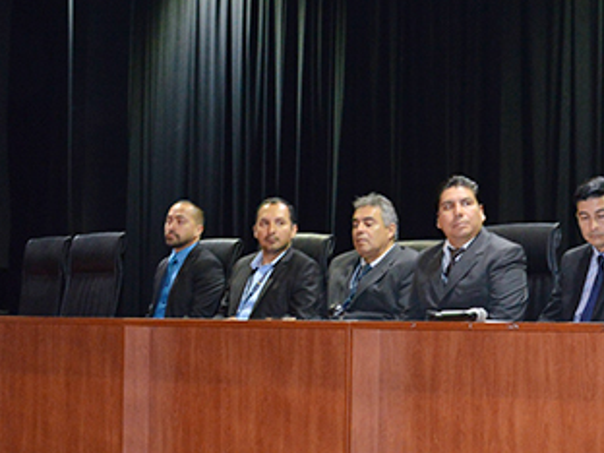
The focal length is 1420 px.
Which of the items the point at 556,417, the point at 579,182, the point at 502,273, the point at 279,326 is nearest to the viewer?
the point at 556,417

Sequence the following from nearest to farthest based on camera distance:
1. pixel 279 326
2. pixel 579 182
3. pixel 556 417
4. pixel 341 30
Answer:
pixel 556 417 → pixel 279 326 → pixel 579 182 → pixel 341 30

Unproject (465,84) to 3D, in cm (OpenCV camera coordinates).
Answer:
(83, -73, 723)

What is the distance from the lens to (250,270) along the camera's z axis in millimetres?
6381

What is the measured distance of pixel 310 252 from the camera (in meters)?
6.23

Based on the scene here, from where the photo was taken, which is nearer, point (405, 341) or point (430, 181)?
point (405, 341)

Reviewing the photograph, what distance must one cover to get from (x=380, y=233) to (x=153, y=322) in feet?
3.84

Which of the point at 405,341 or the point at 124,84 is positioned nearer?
the point at 405,341

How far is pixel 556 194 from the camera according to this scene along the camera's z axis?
6709mm

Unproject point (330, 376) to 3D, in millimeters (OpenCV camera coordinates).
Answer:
(83, 435, 4145)

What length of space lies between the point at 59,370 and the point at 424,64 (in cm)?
297

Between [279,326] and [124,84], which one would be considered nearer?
[279,326]

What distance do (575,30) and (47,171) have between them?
3.49 metres

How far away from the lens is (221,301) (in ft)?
21.6

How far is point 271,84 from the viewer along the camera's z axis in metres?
8.41

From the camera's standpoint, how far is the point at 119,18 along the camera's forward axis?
355 inches

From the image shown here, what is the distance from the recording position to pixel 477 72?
7152 millimetres

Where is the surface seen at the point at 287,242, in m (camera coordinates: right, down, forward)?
(-0.06, 0.07, 6.24)

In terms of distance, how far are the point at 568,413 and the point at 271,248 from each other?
289 cm

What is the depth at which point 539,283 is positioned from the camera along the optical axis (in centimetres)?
564

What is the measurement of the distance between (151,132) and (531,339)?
5.66 m

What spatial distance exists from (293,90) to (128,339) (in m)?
3.61

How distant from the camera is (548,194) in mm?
6742
